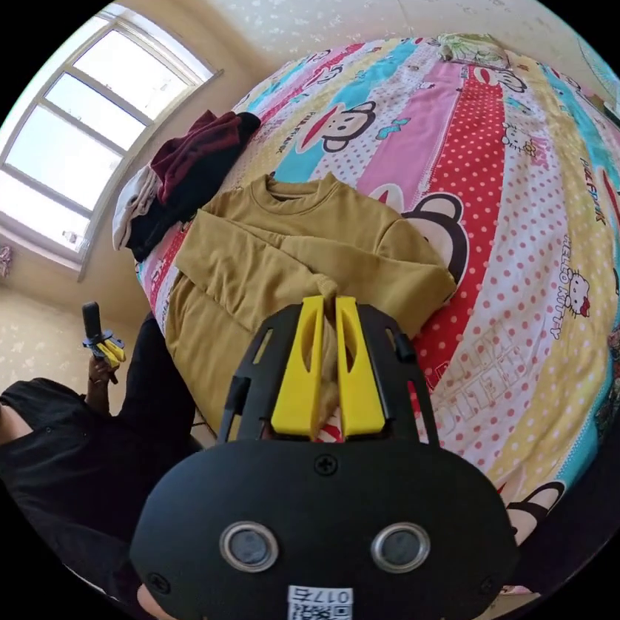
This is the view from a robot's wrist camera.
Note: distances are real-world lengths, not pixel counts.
Question: Judging from the image, how far is point x=365, y=385 from point x=159, y=376?
Answer: 23.5 in

Question: Checking: how far is point x=204, y=412 from point x=480, y=358?
Answer: 15.1 in

Question: Please give distance of point x=233, y=177 from point x=464, y=261.
Answer: 22.2 in

Question: point x=204, y=412 or point x=233, y=177 nearer to camera
Answer: point x=204, y=412

Question: What distance separates point x=159, y=376 from the camera?
Answer: 18.2 in

Question: How far does the camera sit from point x=464, y=261?
Answer: 7.1 in

Question: is point x=480, y=358 further away than 3 in from cam
Answer: yes

